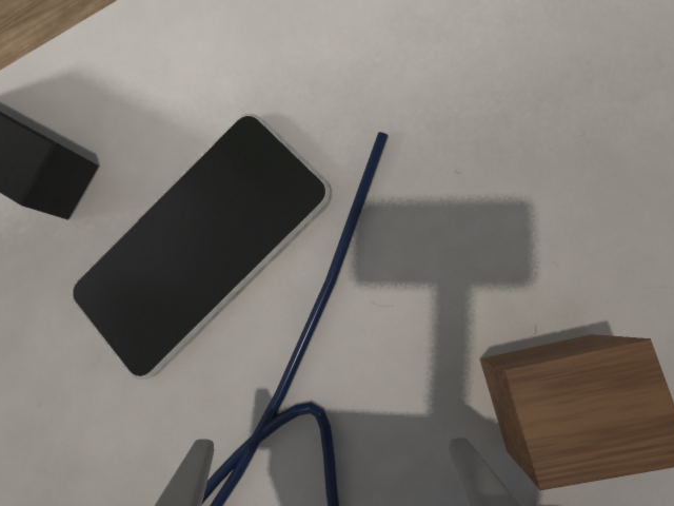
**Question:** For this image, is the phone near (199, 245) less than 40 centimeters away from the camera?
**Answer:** yes

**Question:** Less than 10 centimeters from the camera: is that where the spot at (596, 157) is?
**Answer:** no

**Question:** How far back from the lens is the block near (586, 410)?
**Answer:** about 17.0 centimeters

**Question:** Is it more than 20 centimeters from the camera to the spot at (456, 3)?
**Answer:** yes

